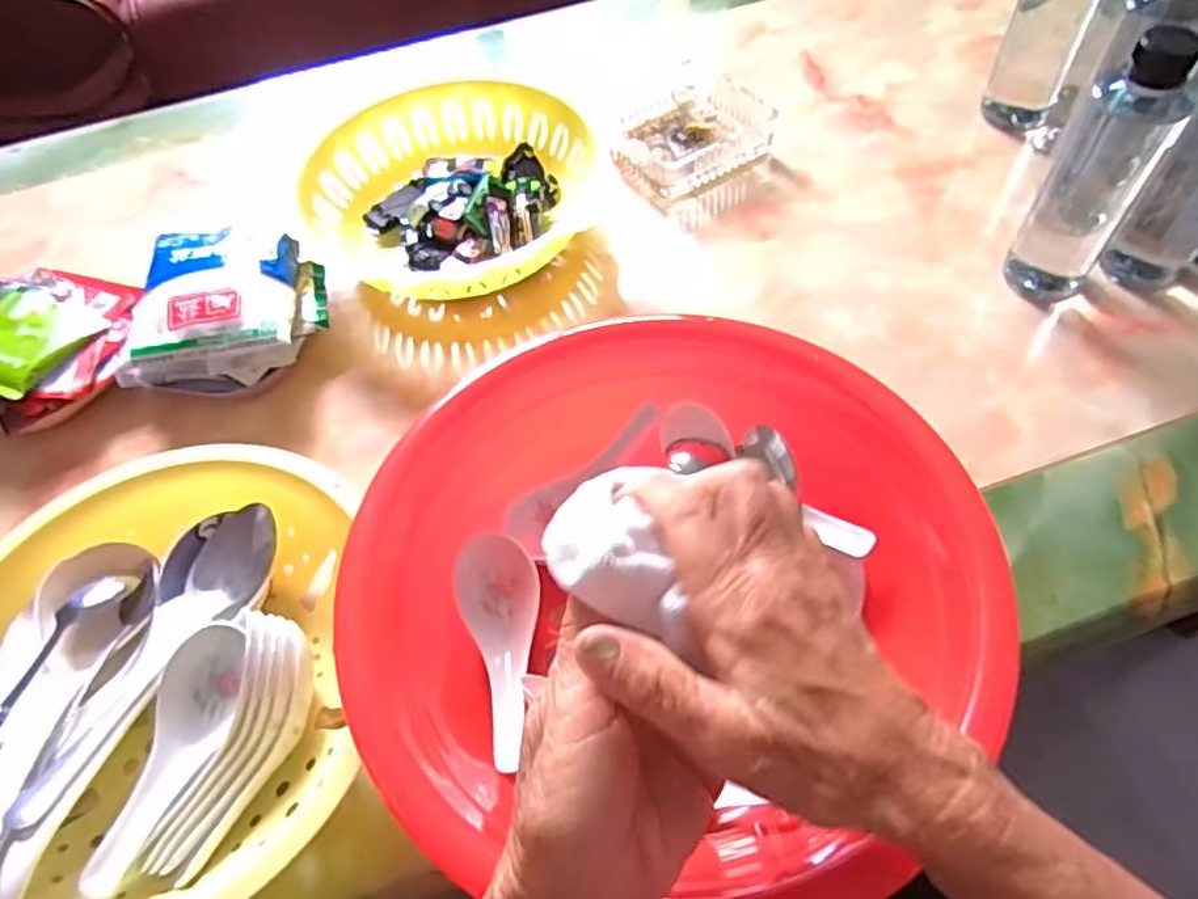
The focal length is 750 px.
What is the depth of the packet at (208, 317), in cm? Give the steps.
Edges: (132, 309), (297, 309)
Physical span ≈ 12.2 cm
Span in the image = 297 - 132 = 165 px
Distance from the camera = focal length * physical span / span in the image = 750 * 12.2 / 165 = 55.5 cm
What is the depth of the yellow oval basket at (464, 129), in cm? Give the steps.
Edges: (297, 190), (595, 190)
Physical span ≈ 24.2 cm
Span in the image = 595 - 297 = 298 px
Distance from the camera = focal length * physical span / span in the image = 750 * 24.2 / 298 = 60.9 cm
